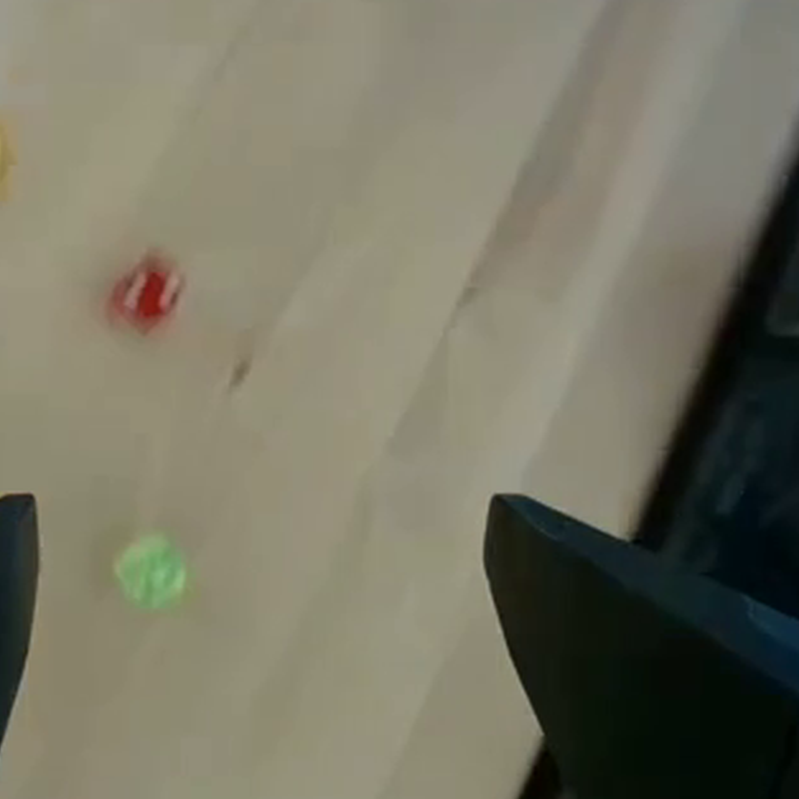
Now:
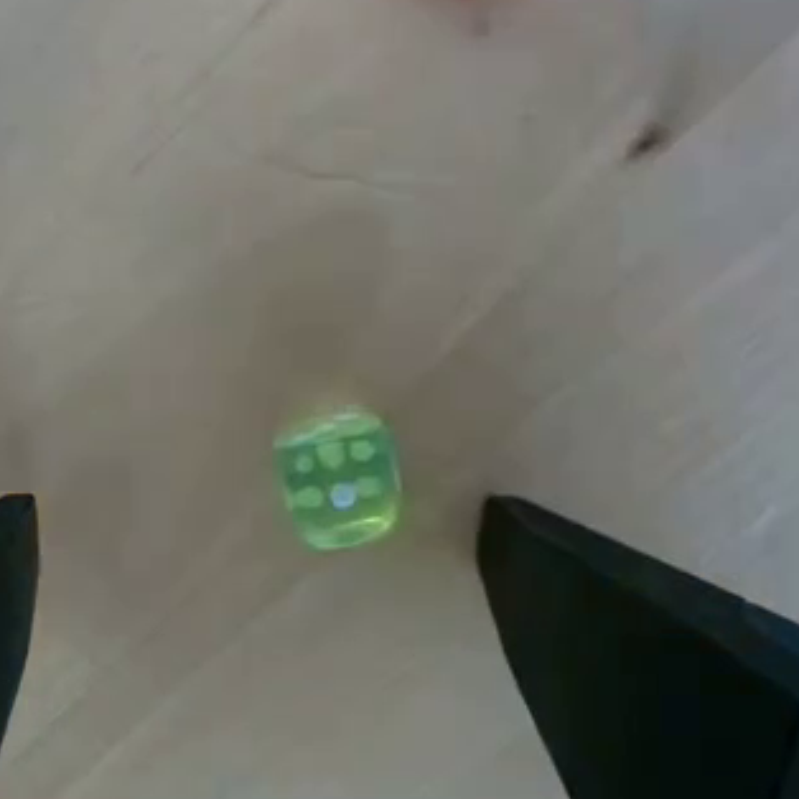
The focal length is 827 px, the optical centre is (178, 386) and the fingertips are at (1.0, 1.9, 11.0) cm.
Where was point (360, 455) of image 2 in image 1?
[160, 553]
